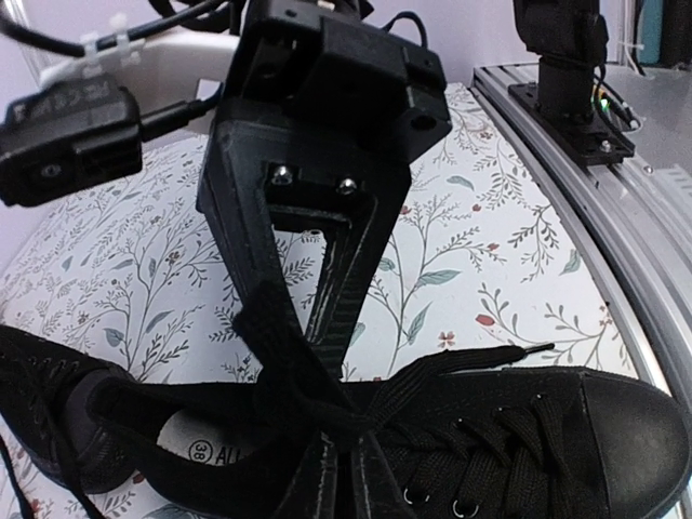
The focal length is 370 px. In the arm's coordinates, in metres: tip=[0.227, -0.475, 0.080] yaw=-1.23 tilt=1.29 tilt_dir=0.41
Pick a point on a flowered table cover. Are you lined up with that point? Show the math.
Flowered table cover: pixel (119, 278)
Where the gripper would land if lowered vertically: (344, 440)
Gap right in the picture: about -0.235 m
Gap up in the picture: about 0.177 m
Picture right, in the arm's axes = (cos(yaw), sin(yaw)) = (cos(-1.23), sin(-1.23)) = (0.334, -0.942)
Picture up, in the arm's axes = (-sin(yaw), cos(yaw)) = (0.942, 0.334)
Move = gap right * picture right + gap up * picture up = -0.235 * (0.334, -0.942) + 0.177 * (0.942, 0.334) = (0.088, 0.280) m
Goal = tip + move = (0.227, -0.475) + (0.088, 0.280) = (0.315, -0.195) m
Distance to move = sqrt(0.088^2 + 0.280^2) = 0.294 m
Lined up (within 0.02 m)? 0.294 >= 0.02, so no
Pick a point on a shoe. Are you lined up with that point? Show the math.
Shoe: pixel (49, 378)
Where the gripper would land if lowered vertically: (344, 440)
Gap right in the picture: about -0.192 m
Gap up in the picture: about 0.038 m
Picture right, in the arm's axes = (cos(yaw), sin(yaw)) = (cos(-1.23), sin(-1.23)) = (0.334, -0.942)
Picture up, in the arm's axes = (-sin(yaw), cos(yaw)) = (0.942, 0.334)
Move = gap right * picture right + gap up * picture up = -0.192 * (0.334, -0.942) + 0.038 * (0.942, 0.334) = (-0.028, 0.194) m
Goal = tip + move = (0.227, -0.475) + (-0.028, 0.194) = (0.199, -0.281) m
Distance to move = sqrt((-0.028)^2 + 0.194^2) = 0.196 m
Lined up (within 0.02 m)? 0.196 >= 0.02, so no
